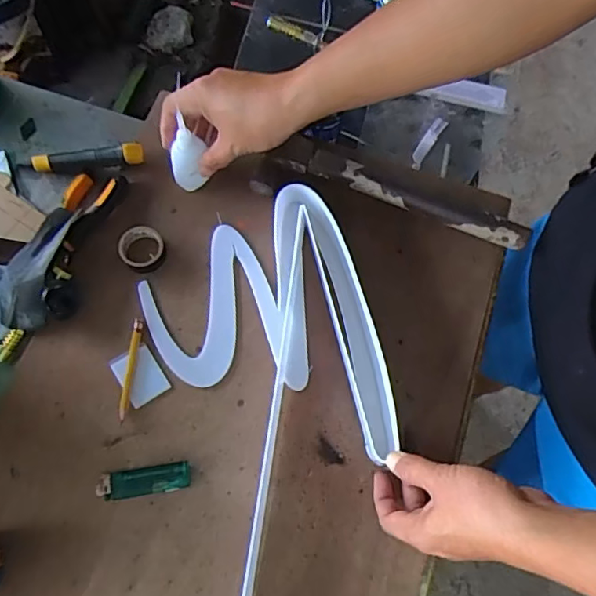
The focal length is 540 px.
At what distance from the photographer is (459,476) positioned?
1.329 feet

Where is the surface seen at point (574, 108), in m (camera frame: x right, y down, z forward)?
(0.823, -0.564, 1.615)

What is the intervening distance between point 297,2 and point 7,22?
662 mm

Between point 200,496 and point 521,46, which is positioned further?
point 200,496

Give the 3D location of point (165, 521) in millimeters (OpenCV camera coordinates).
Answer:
(-118, 200, 484)

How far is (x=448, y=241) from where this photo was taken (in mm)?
583

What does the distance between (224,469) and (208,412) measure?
0.054m

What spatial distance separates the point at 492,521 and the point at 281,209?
1.102 ft

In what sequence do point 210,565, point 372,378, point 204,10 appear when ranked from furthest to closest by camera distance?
point 204,10
point 372,378
point 210,565

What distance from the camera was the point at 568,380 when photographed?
0.497m

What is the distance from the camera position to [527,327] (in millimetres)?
599

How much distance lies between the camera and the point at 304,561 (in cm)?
47.7

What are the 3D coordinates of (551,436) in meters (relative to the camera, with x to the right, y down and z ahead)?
(0.270, 0.148, 0.579)

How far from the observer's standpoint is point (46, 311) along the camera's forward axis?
0.524 m

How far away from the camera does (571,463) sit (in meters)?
0.549

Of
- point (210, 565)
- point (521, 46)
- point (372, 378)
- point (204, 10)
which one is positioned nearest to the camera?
point (521, 46)

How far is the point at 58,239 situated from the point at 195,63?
1061 millimetres

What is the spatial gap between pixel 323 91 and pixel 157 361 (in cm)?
29.4

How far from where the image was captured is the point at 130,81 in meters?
1.397

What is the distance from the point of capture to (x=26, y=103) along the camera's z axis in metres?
0.631

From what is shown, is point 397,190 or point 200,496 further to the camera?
point 397,190

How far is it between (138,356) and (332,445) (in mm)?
206

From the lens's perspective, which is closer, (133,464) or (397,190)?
(133,464)
